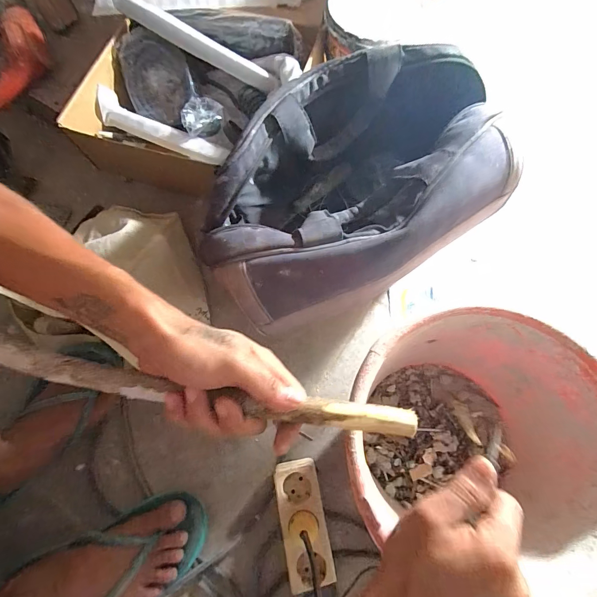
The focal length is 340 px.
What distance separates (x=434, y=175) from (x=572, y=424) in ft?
1.061

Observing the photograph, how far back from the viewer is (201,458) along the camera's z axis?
50.6cm

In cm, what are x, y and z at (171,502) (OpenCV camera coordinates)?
(-17.3, 27.8, 46.8)

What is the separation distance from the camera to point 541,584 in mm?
316

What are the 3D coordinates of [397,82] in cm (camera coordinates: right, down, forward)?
(11.7, -25.6, 40.6)

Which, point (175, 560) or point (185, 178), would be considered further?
point (185, 178)

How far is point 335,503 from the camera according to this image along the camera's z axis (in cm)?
47.9

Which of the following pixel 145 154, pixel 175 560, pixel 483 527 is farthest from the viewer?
pixel 145 154

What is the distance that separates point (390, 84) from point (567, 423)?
0.446 meters

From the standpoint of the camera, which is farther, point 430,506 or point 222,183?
point 222,183

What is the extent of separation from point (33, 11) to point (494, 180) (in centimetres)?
102.8

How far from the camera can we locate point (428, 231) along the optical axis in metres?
0.327

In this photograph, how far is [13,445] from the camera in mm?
441

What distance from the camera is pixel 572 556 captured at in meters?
0.329

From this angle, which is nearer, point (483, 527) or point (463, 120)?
point (483, 527)

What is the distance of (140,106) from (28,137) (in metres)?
0.422

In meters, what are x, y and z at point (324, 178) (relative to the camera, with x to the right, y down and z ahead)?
(0.041, -0.186, 0.531)

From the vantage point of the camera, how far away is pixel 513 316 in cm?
36.0

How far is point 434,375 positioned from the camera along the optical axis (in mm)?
509

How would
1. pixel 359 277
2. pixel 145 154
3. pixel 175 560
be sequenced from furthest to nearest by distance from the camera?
1. pixel 145 154
2. pixel 175 560
3. pixel 359 277

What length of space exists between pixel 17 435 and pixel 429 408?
55.9cm

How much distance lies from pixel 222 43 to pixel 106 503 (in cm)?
75.4

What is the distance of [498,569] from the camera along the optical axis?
20.9 cm
